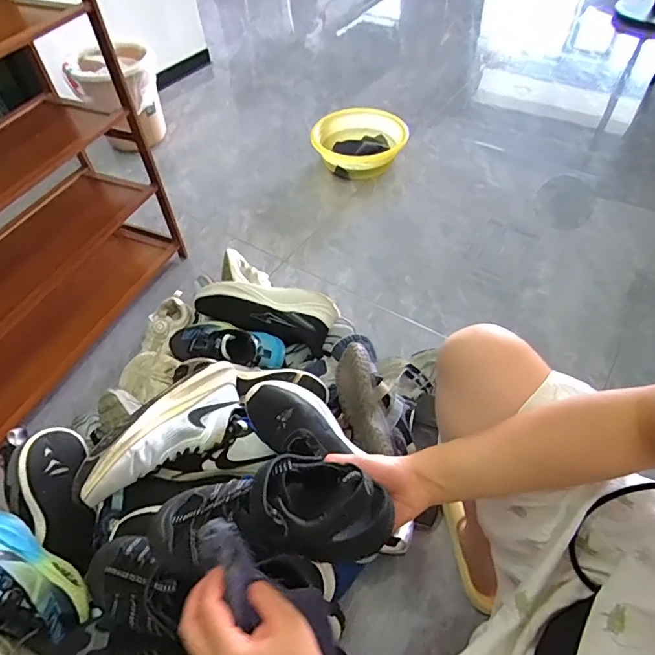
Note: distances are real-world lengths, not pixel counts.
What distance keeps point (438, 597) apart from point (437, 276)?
70.4cm

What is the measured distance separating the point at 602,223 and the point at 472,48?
4.509ft

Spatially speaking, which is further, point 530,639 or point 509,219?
point 509,219

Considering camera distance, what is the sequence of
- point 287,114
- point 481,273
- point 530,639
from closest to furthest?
1. point 530,639
2. point 481,273
3. point 287,114

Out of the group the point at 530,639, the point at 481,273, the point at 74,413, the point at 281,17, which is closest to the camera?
the point at 530,639

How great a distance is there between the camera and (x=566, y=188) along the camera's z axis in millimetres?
1356

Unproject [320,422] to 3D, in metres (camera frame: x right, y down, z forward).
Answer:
(-0.011, 0.141, 0.692)

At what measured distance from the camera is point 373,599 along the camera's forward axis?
2.442 feet

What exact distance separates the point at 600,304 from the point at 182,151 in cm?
135.5

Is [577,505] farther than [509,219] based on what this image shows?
No

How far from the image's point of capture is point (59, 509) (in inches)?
27.58

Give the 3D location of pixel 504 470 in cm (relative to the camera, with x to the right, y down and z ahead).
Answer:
(16.6, 13.4, 43.8)

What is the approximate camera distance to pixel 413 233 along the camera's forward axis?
49.55 inches

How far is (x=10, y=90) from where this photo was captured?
63.62 inches

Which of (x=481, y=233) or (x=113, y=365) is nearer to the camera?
(x=113, y=365)

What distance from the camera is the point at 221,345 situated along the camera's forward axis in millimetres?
838

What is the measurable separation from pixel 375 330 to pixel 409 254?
0.253m

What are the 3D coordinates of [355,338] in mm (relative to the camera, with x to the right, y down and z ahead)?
(56, 23, 955)

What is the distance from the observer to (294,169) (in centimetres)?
146.7

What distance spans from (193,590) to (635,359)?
99.5cm

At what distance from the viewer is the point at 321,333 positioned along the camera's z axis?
88.9cm

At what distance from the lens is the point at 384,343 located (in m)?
1.076

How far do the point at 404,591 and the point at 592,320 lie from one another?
72.3 centimetres
